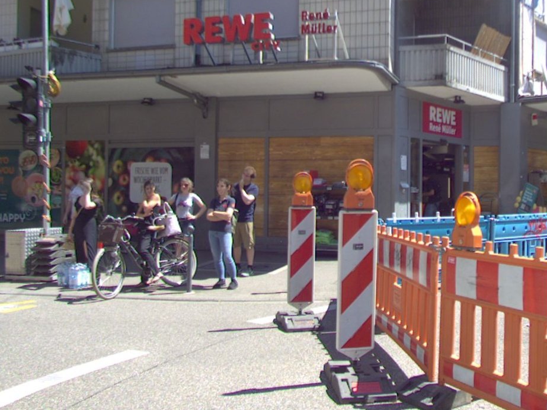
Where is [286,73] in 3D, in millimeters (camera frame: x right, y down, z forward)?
(249, -2329, 10752)

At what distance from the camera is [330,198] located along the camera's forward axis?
1218 cm

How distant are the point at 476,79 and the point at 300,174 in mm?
4228

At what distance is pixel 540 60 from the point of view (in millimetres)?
14153

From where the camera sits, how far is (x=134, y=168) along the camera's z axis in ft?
46.5

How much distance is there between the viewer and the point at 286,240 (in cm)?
1273

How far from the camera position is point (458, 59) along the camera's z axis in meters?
11.6

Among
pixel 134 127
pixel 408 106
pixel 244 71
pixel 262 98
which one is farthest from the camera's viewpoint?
pixel 134 127

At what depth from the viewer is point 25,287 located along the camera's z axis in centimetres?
988

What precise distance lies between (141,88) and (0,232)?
579 cm

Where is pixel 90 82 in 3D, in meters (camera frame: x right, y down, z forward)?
(-3.63, -2.41, 12.32)

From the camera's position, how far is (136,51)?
44.7 feet

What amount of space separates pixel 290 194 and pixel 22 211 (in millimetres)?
7000

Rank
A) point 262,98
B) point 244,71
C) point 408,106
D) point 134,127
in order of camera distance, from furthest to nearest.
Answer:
point 134,127 → point 262,98 → point 408,106 → point 244,71

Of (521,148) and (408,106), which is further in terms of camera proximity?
(521,148)

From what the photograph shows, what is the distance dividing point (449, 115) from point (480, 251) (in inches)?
381

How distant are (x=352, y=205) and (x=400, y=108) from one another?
2167mm

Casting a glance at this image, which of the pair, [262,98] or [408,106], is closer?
[408,106]

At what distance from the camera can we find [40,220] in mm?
15209

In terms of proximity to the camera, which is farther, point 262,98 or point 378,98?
point 262,98

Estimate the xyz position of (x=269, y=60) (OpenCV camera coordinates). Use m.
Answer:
(-0.06, -2.62, 10.96)

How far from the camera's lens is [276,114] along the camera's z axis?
12.8m

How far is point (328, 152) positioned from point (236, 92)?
2.29 metres
